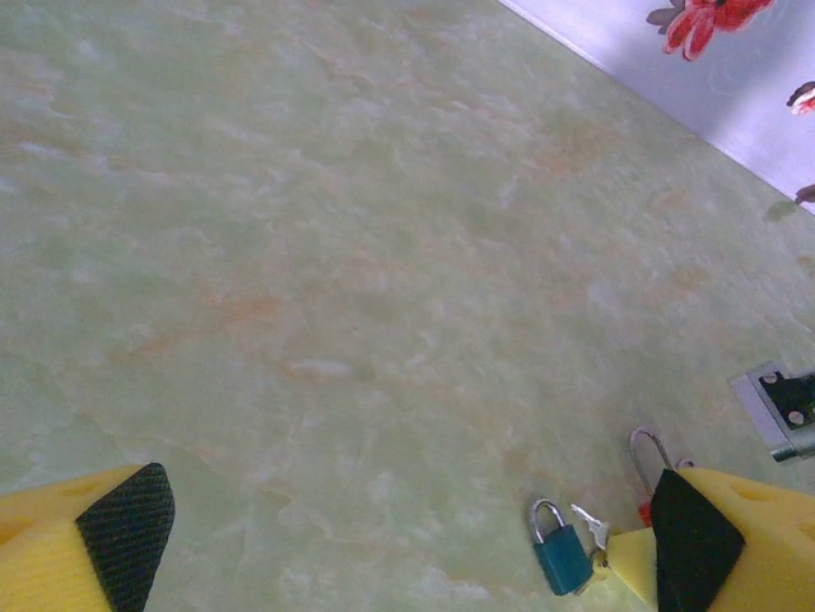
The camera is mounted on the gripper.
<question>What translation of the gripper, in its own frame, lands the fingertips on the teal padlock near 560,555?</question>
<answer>0.073 m to the right, then 0.154 m down, then 0.086 m forward</answer>
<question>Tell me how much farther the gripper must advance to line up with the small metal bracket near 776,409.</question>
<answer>0.101 m</answer>
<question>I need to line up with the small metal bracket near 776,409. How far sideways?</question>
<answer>0.158 m to the right</answer>
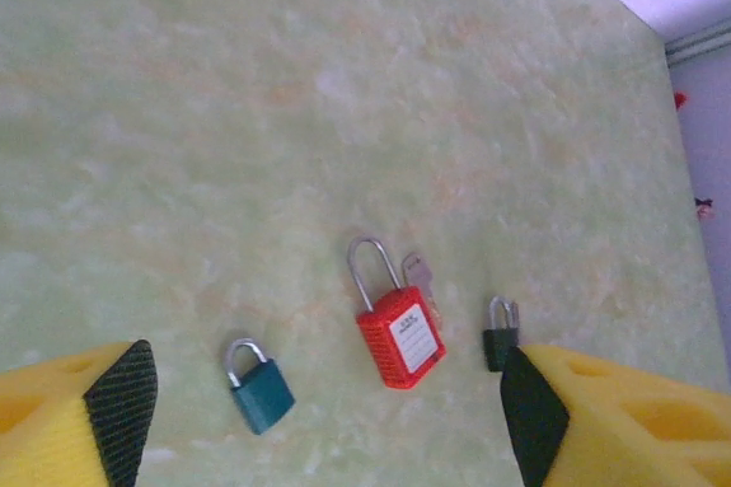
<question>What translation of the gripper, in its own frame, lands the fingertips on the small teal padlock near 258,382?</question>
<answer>0.033 m to the left, then 0.122 m down, then 0.088 m forward</answer>
